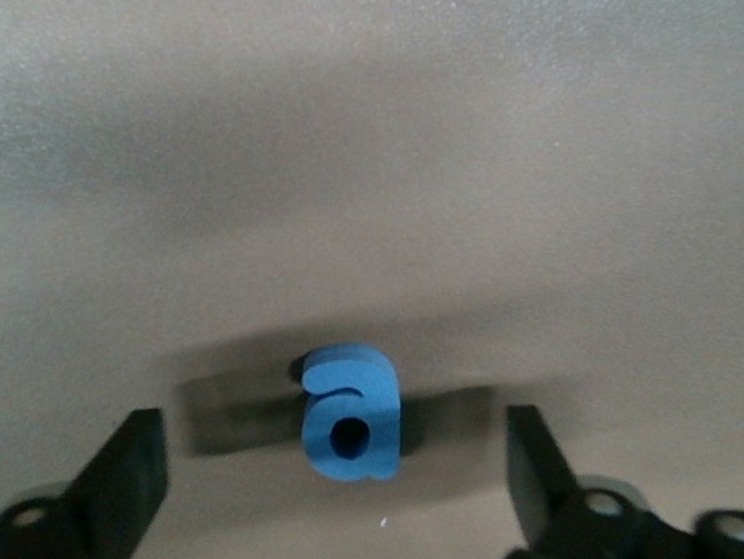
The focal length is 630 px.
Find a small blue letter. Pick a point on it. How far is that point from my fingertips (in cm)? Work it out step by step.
Where the fingertips would meet: at (336, 419), depth ~ 16.4 cm
Small blue letter: at (351, 424), depth ~ 15.7 cm
Ahead = object depth - fingertip depth = 15.7 - 16.4 = -0.7 cm
Right of the fingertips ~ 0.4 cm
Down from the fingertips ~ -0.1 cm
Straight-line distance = sqrt(ahead**2 + right**2 + down**2) = sqrt((-0.7)**2 + 0.4**2 + (-0.1)**2) = 0.8 cm
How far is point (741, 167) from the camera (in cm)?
14.7
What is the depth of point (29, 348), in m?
0.151
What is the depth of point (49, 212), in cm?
14.4
